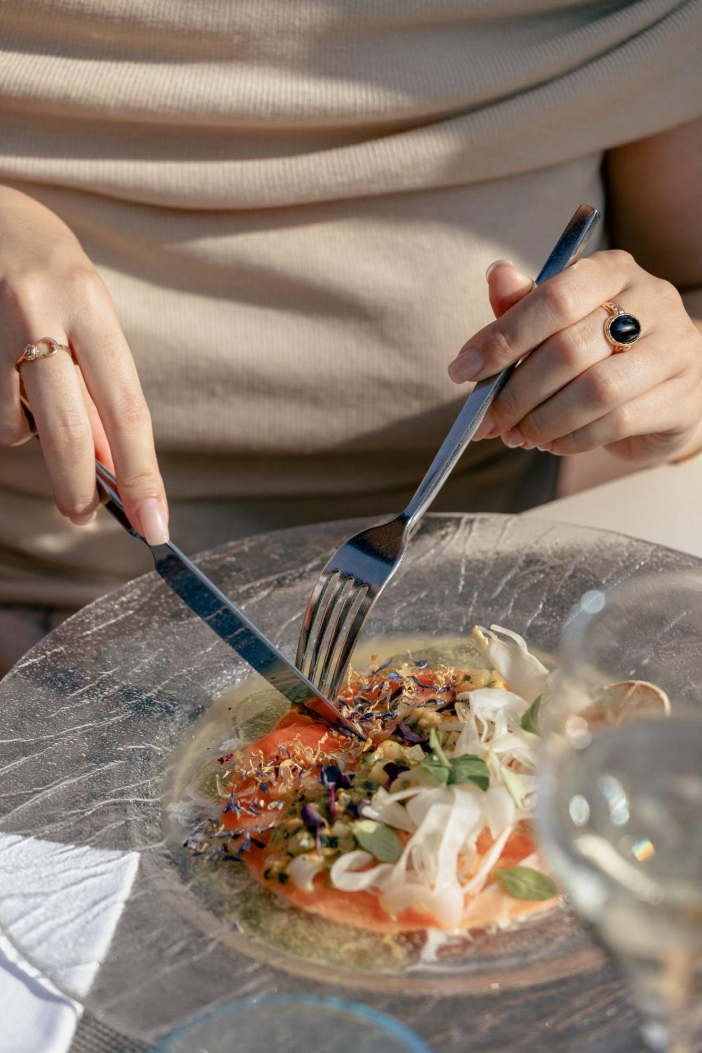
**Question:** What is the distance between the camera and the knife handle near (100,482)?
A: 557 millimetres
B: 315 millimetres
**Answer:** A

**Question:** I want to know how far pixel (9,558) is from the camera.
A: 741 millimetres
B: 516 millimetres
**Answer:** A

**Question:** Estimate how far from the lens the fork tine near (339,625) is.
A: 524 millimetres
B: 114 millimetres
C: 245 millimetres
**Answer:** A

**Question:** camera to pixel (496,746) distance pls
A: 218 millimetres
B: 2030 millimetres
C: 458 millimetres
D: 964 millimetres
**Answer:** C

